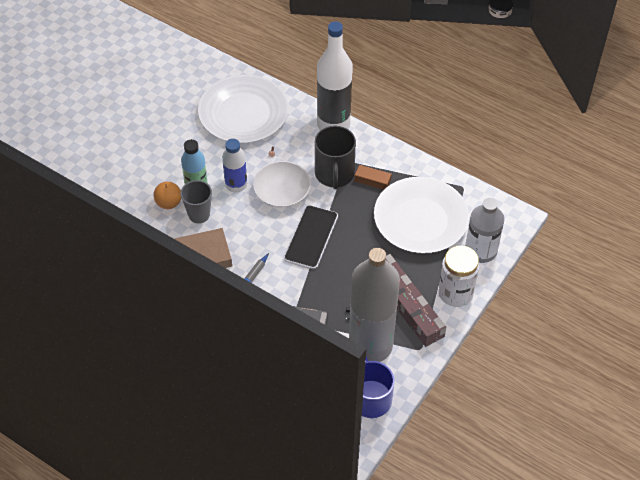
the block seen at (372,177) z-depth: 2.55 metres
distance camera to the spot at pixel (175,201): 2.50 metres
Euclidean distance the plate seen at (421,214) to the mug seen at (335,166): 0.21 metres
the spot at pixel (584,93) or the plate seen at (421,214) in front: the plate seen at (421,214)
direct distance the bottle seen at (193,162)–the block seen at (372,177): 0.39 metres
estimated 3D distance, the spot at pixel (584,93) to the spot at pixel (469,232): 1.65 metres
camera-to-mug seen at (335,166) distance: 2.48 metres
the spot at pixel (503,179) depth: 3.78 metres
